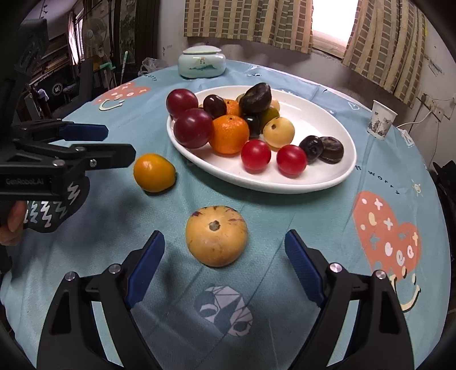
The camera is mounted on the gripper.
[request] To tow the orange fruit seen at <154, 172> closer to the centre of the photo, which side of it should the rope be tied to, left or right?
[reply] right
[request] If something moved straight from the lens to each object at the same pace, which trip, to the jar or the yellow melon-like fruit seen at <217, 239>, would be quicker?
[reply] the yellow melon-like fruit
